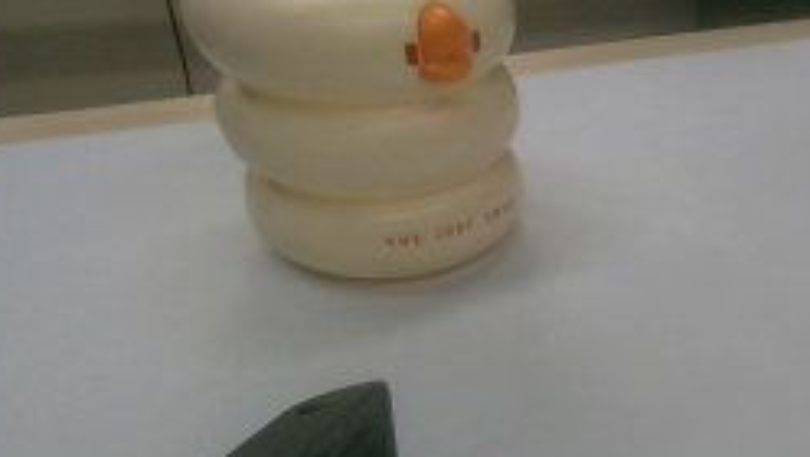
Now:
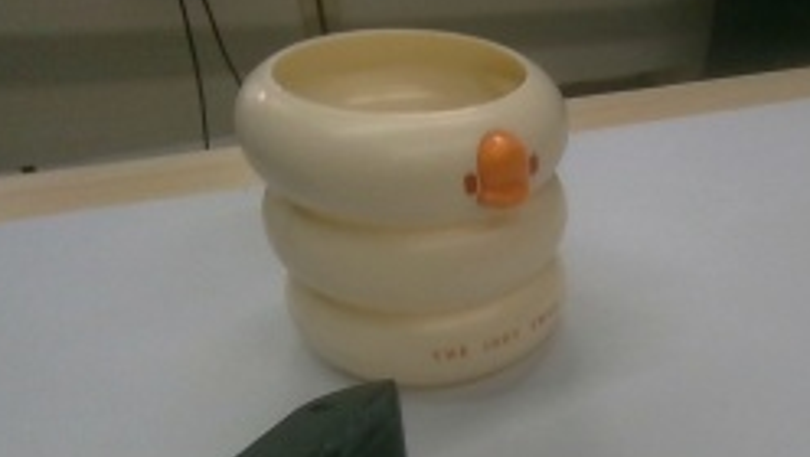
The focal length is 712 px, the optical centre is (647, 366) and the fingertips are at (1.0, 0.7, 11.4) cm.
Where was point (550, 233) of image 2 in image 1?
[502, 128]
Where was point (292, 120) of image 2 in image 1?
out of view
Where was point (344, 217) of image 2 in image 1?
[293, 94]
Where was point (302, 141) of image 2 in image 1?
[247, 17]
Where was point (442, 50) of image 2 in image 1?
out of view
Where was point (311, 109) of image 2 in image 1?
out of view
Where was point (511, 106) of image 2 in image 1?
out of view
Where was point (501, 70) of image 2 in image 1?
out of view
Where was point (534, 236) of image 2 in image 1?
[483, 124]
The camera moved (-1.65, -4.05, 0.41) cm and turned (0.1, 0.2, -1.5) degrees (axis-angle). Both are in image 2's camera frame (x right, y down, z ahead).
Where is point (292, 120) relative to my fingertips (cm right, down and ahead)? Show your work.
Match in image 1: out of view, so can't triangulate
Estimated depth ≈ 19.7 cm
Right of the camera = (x - centre x) · depth / focal length = (292 - 647) · 19.7 / 712 = -9.8 cm
Down from the camera = (y - centre y) · depth / focal length = (120 - 366) · 19.7 / 712 = -6.8 cm
Offset = (right, down, depth) - fingertips = (-9.8, -6.8, 19.7) - (1.0, 0.7, 11.4) = (-10.8, -7.5, 8.3) cm
If I closed now, would that point be between the fingertips? no
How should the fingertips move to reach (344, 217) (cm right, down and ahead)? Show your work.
Match in image 1: (293, 94)
Lens distortion: small
Corrected for the turn = (293, 94) rotated by (-0.1, -0.2, 1.5) degrees = (297, 86)
Parallax in y = 86 - 217 = -131 px
Pixels from centre = 86 - 366 = -280 px
Depth = (focal length · move down - pixels from centre · move ahead) / parallax = (712 · (-4.05) - (-280) · 0.41) / (-131) = (-2883.6 - (-114.8)) / (-131) = -2768.8 / (-131) = 21.1 cm
Right of the camera = (x - centre x) · depth / focal length = (344 - 647) · 21.1 / 712 = -9.0 cm
Down from the camera = (y - centre y) · depth / focal length = (217 - 366) · 21.1 / 712 = -4.4 cm
Offset = (right, down, depth) - fingertips = (-9.0, -4.4, 21.1) - (1.0, 0.7, 11.4) = (-10.0, -5.1, 9.7) cm
If I closed now, would that point be between the fingertips? no
